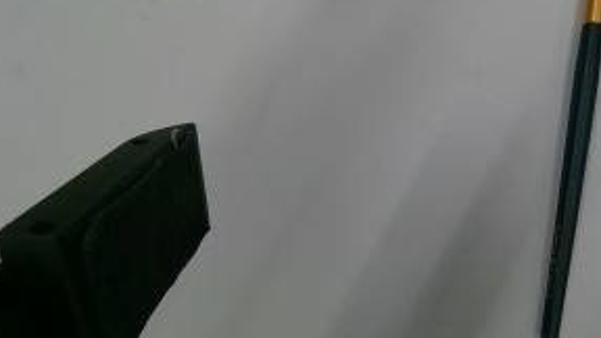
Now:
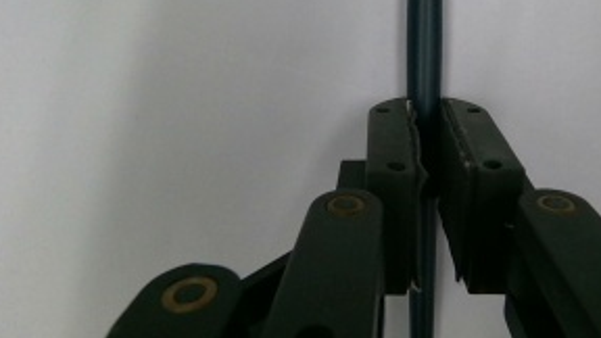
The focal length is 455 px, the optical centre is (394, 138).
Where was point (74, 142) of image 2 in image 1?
[310, 102]
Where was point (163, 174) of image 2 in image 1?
[360, 133]
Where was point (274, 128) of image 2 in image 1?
[440, 118]
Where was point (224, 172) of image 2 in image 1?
[400, 140]
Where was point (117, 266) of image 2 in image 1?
[309, 188]
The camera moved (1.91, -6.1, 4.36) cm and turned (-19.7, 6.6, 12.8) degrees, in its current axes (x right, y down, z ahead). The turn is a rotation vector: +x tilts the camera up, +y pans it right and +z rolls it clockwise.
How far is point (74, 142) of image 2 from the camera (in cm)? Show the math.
Same point in image 1: (310, 102)
Lens distortion: small
Without the rotation = (310, 102) rotated by (19.7, -6.6, -12.8) degrees = (219, -40)
Shift in y = -40 − 142 = -182 px
Pixels from centre = -40 − 138 = -178 px
Depth = (focal length × move down − pixels from centre × move ahead) / shift = (455 × (-6.1) − (-178) × 4.36) / (-182) = (-2775.5 − (-776.08)) / (-182) = -1999.42 / (-182) = 11.0 cm
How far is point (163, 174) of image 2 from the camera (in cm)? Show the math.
Same point in image 1: (360, 133)
Lens distortion: small
Without the rotation = (360, 133) rotated by (19.7, -6.6, -12.8) degrees = (284, -16)
Shift in y = -16 − 174 = -190 px
Pixels from centre = -16 − 138 = -154 px
Depth = (focal length × move down − pixels from centre × move ahead) / shift = (455 × (-6.1) − (-154) × 4.36) / (-190) = (-2775.5 − (-671.44)) / (-190) = -2104.06 / (-190) = 11.1 cm
